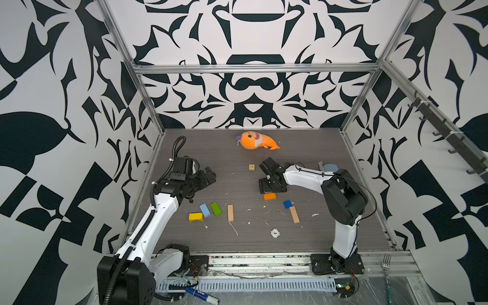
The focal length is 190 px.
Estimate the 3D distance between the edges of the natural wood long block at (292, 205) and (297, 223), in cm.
7.8
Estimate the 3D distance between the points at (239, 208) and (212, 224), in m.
0.140
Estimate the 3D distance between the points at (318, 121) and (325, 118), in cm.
4.5
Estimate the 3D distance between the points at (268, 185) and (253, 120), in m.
0.518
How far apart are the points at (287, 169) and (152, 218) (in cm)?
45.4
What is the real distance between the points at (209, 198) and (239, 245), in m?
0.264
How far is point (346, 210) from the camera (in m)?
0.507
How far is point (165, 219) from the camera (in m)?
0.505
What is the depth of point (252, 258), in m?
0.776
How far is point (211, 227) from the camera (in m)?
0.856
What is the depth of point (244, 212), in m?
0.897
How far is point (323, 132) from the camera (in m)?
1.263
